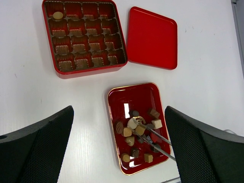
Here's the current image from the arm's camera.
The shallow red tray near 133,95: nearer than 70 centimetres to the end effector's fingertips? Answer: yes
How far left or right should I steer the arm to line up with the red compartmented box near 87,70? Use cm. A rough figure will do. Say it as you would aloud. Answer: left eight centimetres
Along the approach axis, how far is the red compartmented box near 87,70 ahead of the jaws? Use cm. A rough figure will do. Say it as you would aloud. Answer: nineteen centimetres
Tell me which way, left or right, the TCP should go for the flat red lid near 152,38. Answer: right
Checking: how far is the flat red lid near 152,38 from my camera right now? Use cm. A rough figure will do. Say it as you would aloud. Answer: forty-nine centimetres
